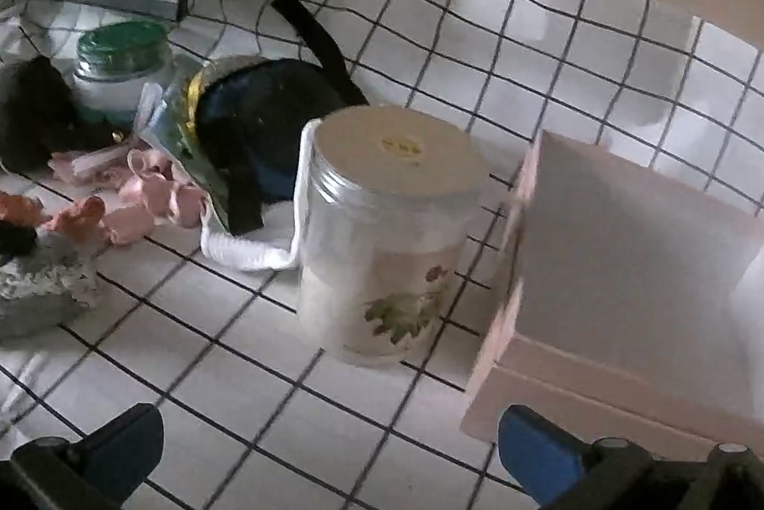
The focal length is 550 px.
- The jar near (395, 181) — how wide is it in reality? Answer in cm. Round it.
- 7 cm.
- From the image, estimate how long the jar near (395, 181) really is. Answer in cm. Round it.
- 12 cm.
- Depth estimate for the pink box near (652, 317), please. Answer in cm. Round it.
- 31 cm.
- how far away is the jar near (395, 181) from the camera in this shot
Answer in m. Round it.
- 0.20 m.
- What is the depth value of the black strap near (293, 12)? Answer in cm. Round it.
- 38 cm.
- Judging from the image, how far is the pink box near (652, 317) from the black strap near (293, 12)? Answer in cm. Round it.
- 33 cm.
